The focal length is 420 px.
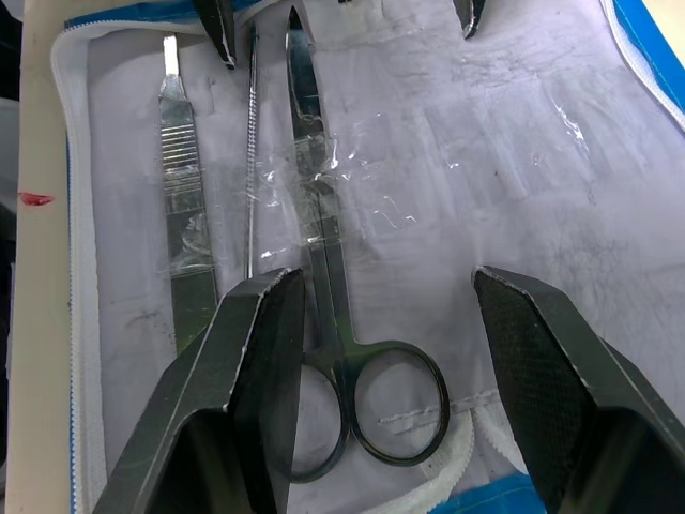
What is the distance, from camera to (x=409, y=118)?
11.7cm

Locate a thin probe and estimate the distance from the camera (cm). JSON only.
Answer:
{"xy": [252, 150], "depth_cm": 11.4}

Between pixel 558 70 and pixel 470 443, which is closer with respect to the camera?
pixel 470 443

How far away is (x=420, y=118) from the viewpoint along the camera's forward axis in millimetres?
117

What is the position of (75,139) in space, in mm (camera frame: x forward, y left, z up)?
(112, 72, 30)

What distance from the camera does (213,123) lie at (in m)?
0.117

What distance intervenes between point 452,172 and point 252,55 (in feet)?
0.223

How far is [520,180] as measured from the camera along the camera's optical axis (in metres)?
0.110

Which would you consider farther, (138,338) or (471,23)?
(471,23)

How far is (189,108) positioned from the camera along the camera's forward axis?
0.118 meters

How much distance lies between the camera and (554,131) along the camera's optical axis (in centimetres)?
11.5

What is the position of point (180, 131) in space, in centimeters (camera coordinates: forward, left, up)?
(11.6, 4.5, 3.3)

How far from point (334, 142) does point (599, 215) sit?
71mm

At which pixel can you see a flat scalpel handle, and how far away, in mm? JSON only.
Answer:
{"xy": [184, 205], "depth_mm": 108}

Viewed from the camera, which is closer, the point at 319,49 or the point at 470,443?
the point at 470,443

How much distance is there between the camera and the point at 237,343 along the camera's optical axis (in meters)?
0.062

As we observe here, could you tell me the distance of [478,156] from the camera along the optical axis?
11.3 centimetres

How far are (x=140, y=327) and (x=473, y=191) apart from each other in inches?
3.48

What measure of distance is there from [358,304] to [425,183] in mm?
36
